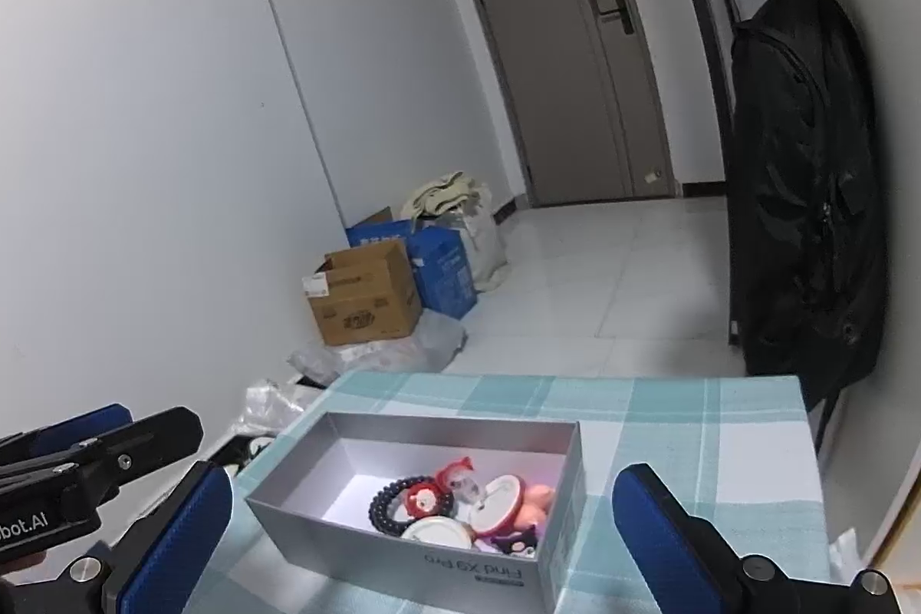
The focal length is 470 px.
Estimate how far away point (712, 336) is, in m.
1.039
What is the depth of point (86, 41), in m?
0.702
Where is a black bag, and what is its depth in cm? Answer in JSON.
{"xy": [810, 273], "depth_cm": 33.2}
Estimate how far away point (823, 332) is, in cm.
33.1
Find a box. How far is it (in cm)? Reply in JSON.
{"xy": [311, 502], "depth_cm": 30.7}
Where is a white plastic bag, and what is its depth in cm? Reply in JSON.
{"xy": [439, 335], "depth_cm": 128.2}
